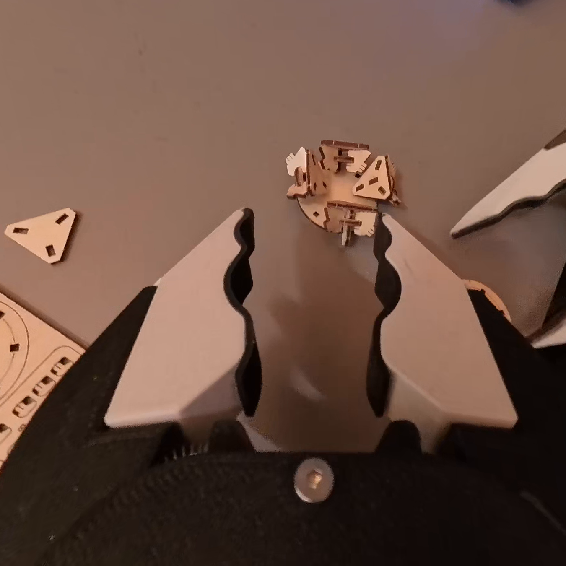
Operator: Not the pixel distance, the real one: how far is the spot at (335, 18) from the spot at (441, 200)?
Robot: 184 mm.
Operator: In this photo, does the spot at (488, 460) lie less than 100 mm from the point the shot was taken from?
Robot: Yes.
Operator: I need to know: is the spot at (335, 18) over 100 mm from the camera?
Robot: Yes.
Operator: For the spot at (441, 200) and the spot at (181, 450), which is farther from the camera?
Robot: The spot at (441, 200).
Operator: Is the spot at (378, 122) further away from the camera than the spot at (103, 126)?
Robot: Yes.
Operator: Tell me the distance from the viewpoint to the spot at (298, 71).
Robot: 239 mm.
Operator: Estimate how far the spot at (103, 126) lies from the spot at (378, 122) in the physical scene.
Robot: 182 mm.
